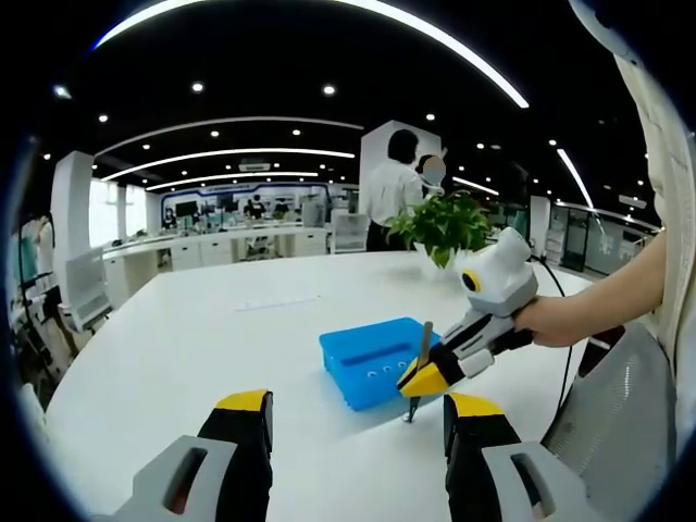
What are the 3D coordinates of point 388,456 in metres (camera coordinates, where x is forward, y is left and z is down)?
(0.188, -0.029, 0.179)

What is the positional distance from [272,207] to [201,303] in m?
4.843

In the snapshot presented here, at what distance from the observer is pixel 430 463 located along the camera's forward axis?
0.174 metres

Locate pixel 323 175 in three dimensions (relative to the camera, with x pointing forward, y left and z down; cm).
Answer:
(487.4, 85.8, -251.9)

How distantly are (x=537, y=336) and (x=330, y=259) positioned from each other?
1.008 metres

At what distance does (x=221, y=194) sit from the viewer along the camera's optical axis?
169.85 inches

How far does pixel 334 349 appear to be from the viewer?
0.337 metres

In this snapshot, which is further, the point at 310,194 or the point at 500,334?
the point at 310,194

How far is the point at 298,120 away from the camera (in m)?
3.016

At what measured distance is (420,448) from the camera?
195 millimetres

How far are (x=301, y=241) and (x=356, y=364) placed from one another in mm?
2603

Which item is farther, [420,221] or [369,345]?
[420,221]

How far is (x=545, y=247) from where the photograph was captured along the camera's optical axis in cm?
440.2

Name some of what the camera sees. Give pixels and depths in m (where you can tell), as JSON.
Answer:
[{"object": "potted plant", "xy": [440, 223], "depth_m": 0.687}, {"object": "blue container", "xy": [359, 352], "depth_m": 0.359}, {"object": "person", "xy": [394, 190]}]

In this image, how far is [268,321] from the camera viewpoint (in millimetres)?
470

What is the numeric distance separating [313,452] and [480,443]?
0.645 feet

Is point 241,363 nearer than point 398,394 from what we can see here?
No

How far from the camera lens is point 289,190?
476.3 centimetres
